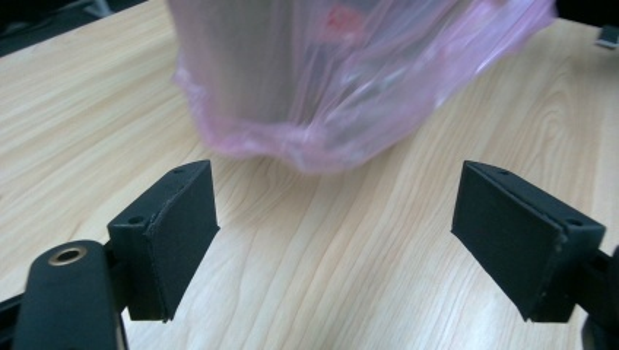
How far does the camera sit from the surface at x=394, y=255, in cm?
That's 19.3 centimetres.
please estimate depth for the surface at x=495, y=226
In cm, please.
Depth: 7.4 centimetres.
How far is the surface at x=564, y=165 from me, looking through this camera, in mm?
It's 246 millimetres away.
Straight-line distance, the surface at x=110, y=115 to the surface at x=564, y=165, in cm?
That's roughly 37.1 centimetres.
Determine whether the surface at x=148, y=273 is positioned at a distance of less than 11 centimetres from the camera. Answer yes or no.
Yes.
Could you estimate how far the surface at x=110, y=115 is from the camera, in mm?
Looks like 267 millimetres.
